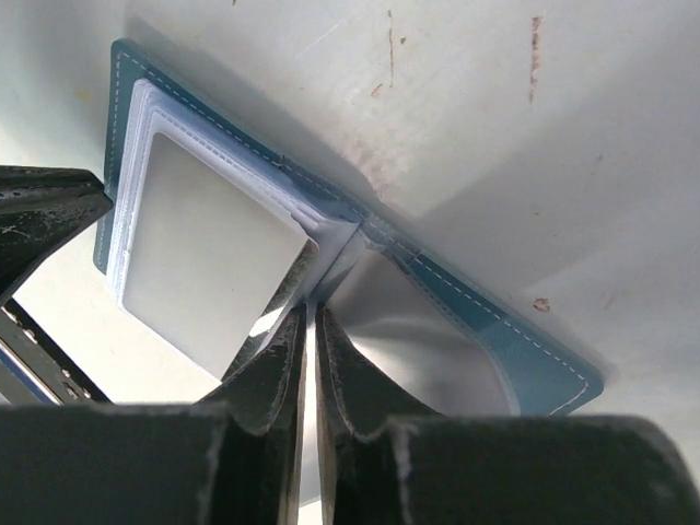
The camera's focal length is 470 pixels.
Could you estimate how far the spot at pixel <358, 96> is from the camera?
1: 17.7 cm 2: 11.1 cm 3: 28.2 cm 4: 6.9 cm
2
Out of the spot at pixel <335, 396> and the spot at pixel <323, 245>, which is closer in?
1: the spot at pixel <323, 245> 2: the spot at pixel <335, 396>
2
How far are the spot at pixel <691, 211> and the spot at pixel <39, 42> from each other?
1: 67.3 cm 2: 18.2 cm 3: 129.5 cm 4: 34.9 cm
2
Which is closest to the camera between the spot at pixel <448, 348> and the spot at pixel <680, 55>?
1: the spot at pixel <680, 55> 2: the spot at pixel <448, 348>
1
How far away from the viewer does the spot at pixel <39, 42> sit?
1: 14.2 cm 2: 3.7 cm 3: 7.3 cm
1
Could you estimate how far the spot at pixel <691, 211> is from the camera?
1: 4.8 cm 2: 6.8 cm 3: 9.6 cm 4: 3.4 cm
3
